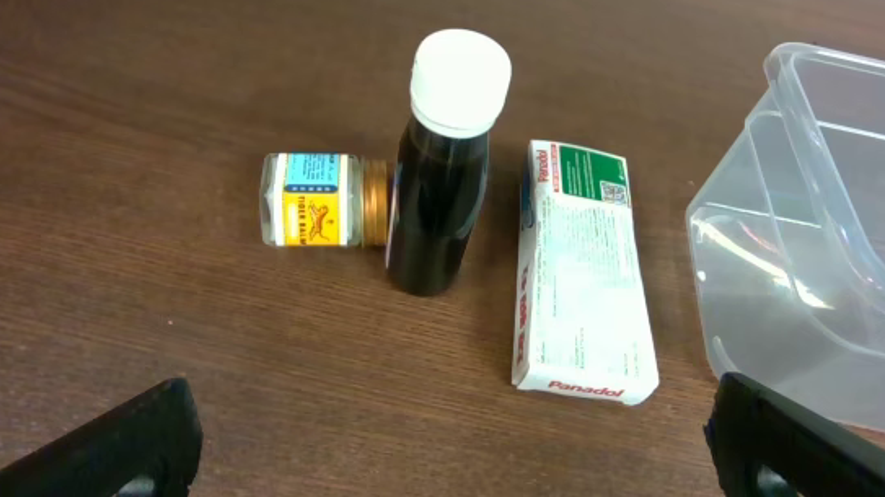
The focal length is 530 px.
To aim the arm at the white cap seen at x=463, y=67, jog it 0.2 centimeters right and 4.2 centimeters up.
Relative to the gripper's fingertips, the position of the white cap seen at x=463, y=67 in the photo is higher.
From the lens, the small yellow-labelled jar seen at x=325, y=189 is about 21.1 centimeters away.
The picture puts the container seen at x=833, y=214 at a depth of 17.3 centimeters.
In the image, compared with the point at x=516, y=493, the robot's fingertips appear higher.
